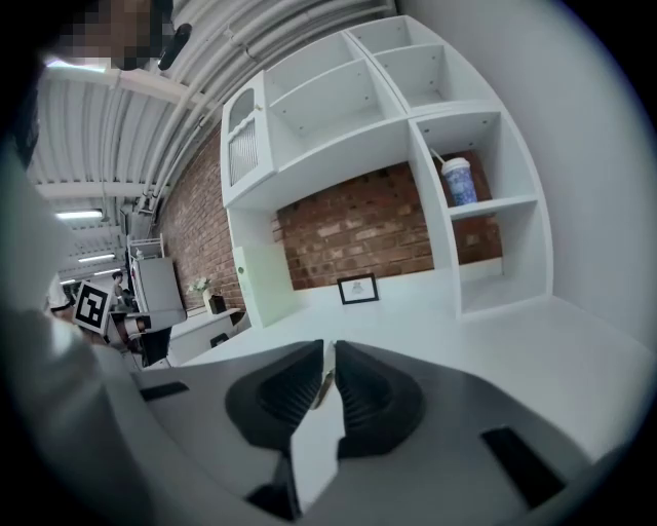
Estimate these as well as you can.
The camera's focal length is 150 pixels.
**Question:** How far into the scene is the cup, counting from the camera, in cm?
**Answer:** 33.0 cm

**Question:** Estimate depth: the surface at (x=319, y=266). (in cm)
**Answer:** 77.2 cm

